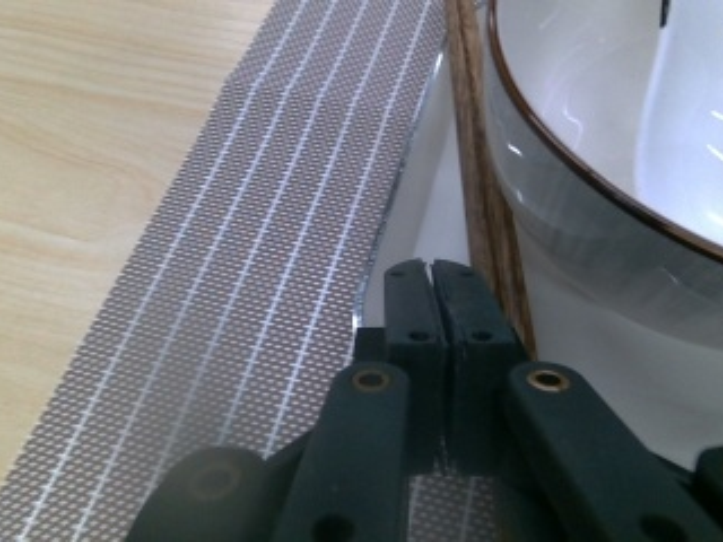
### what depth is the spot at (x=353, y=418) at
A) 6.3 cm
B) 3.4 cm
A

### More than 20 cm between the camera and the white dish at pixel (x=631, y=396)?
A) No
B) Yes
A

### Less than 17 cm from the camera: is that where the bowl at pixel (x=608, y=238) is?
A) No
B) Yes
B

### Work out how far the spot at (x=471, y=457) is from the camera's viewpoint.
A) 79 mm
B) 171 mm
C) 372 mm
A

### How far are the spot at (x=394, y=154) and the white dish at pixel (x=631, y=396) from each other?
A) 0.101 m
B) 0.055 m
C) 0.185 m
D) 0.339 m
A

